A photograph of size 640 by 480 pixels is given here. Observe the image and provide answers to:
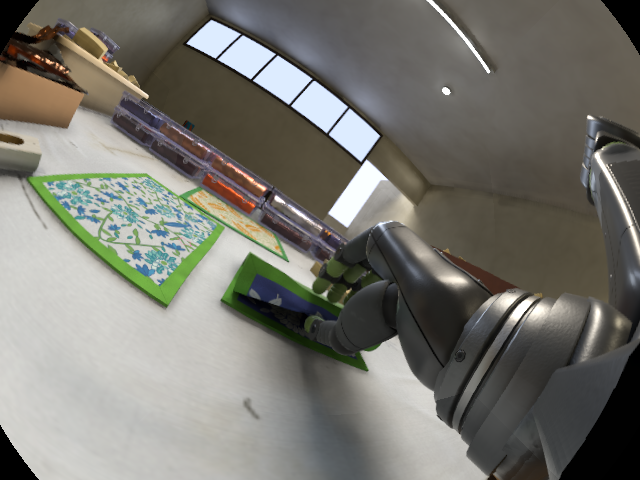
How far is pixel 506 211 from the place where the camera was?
7.335ft

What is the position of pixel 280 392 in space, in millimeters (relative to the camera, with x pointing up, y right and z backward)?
(-92, -24, -111)

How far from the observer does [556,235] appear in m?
1.48

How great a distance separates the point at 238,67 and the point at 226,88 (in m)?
0.40

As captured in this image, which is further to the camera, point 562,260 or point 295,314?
point 562,260

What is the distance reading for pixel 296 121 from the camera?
298.0cm

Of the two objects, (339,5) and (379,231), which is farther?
(339,5)

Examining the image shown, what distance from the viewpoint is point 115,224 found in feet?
0.42

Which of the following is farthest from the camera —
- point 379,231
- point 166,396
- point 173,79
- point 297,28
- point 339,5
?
point 173,79

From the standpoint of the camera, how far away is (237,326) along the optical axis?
0.15 meters

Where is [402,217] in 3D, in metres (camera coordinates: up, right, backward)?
(0.442, 1.620, -4.156)

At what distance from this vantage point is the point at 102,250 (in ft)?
0.31

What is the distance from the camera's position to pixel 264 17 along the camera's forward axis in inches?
72.35

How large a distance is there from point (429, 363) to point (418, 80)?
2.64 m

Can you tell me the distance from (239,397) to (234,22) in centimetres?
424.6

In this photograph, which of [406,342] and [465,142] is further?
[465,142]

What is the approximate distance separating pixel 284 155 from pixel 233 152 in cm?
75.4

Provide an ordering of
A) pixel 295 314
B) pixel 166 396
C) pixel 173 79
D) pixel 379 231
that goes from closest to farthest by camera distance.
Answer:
pixel 166 396 < pixel 379 231 < pixel 295 314 < pixel 173 79

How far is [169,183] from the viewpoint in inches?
12.87

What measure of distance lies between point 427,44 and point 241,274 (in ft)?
7.52

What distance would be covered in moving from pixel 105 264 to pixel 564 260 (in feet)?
9.69

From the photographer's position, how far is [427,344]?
64mm

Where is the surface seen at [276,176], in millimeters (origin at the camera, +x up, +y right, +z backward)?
(932, -639, -3139)
